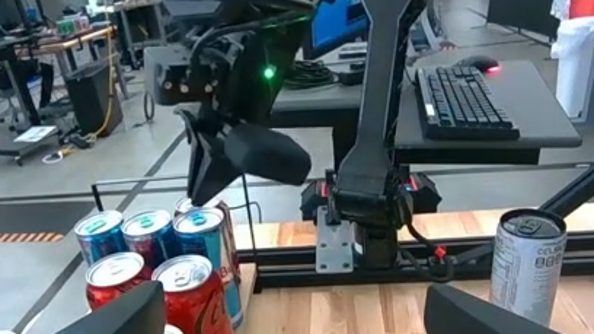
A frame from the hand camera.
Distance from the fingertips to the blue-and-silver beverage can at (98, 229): 421 mm.
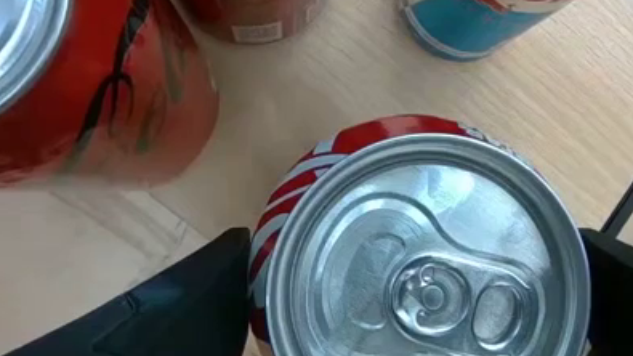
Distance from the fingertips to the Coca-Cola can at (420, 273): 21 mm.
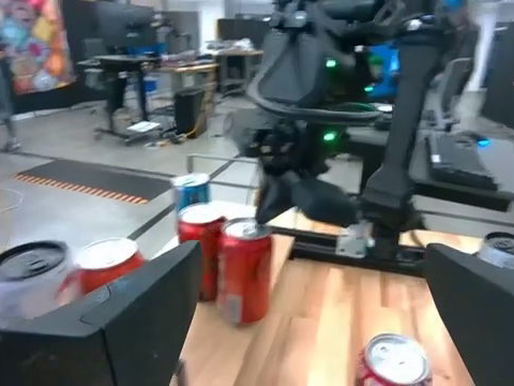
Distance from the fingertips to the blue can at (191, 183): 410 mm.
